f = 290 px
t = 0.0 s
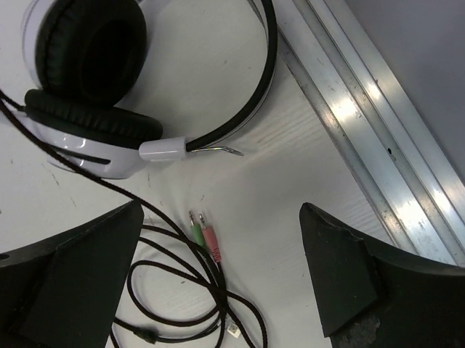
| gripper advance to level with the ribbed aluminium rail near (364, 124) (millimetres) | 88 |
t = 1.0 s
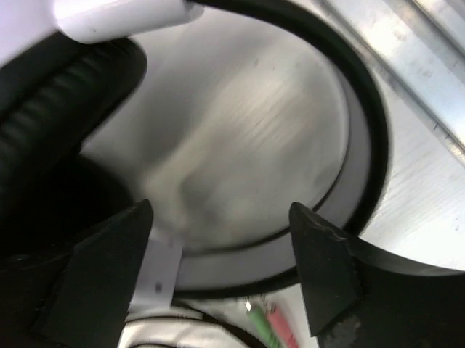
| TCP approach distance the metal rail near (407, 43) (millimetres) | 58 |
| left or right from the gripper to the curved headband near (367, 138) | right |
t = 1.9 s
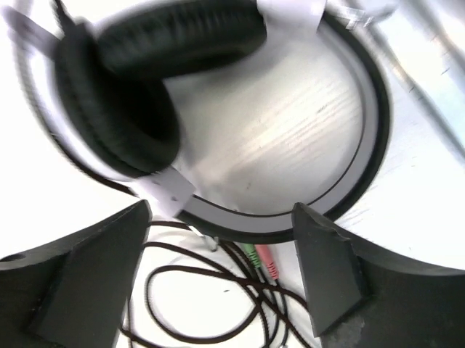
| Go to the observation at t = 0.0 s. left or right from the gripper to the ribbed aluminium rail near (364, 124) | right |
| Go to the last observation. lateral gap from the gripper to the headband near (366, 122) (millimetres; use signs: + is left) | -95 |
